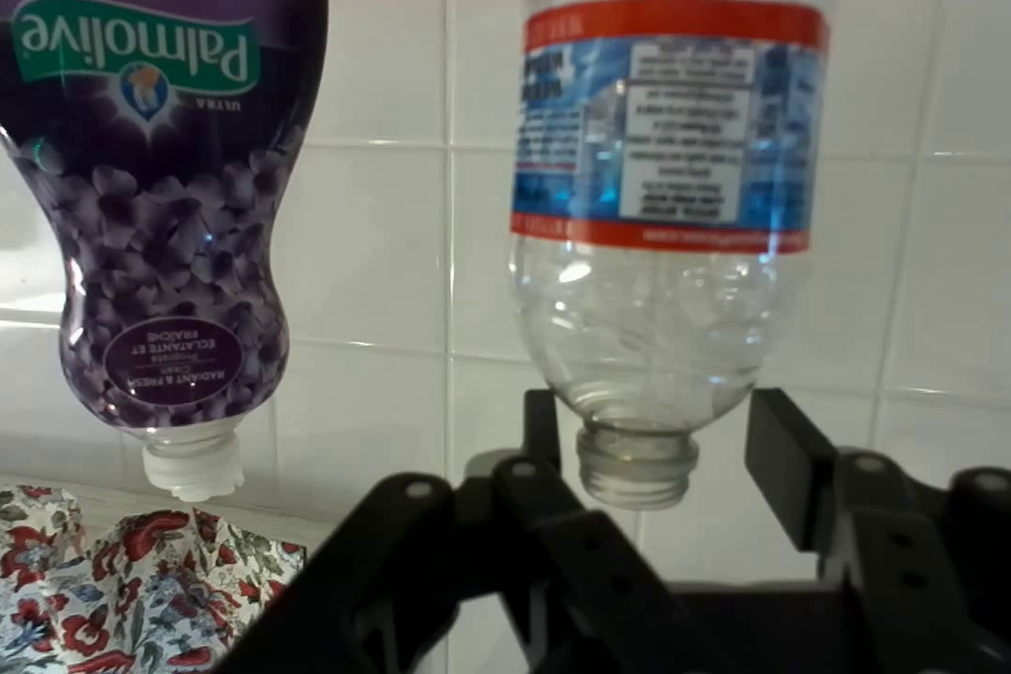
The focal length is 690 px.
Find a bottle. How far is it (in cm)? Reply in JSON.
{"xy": [672, 82], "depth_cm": 11.1}
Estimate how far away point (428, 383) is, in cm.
38.2
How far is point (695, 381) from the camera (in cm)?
13.3
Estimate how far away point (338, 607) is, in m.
0.09
